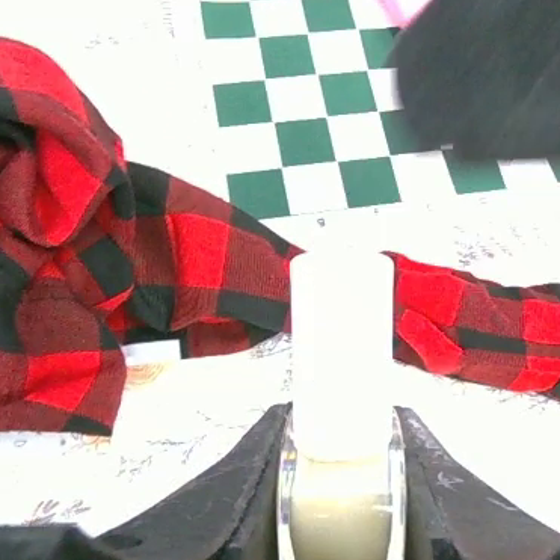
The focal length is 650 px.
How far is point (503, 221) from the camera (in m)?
0.43
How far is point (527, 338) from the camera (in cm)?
35.0
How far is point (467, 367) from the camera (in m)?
0.35
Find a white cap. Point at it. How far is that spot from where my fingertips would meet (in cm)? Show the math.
Where the fingertips would meet: pixel (343, 420), depth ≈ 14.9 cm
White cap: pixel (343, 278), depth ≈ 9.4 cm
Forward = object depth − fingertip depth = 9.4 − 14.9 = -5.5 cm
Right of the fingertips ≈ 0.1 cm
Down from the fingertips ≈ -2.7 cm
Straight-line distance = √(forward² + right² + down²) = √((-5.5)² + 0.1² + (-2.7)²) = 6.1 cm
